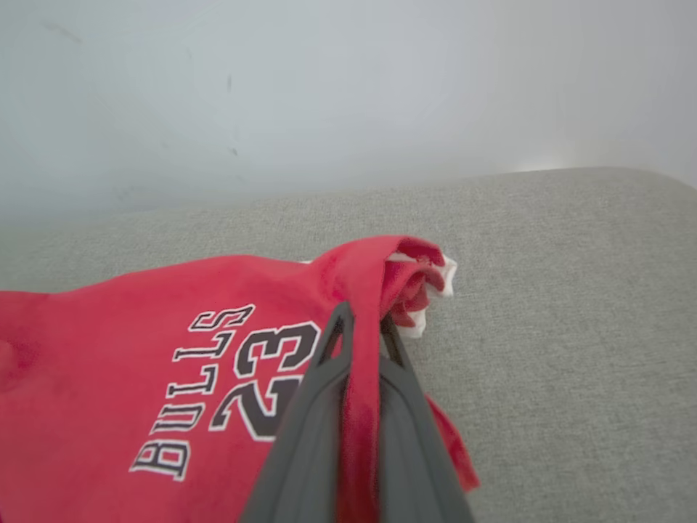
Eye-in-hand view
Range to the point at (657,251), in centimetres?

around 21.1 centimetres

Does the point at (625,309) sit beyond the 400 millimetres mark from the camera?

no

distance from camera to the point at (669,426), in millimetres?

around 145 millimetres

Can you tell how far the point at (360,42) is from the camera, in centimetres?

around 40.3 centimetres

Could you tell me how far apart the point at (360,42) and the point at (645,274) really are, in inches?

around 14.0 inches

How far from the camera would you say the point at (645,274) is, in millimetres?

around 200 millimetres

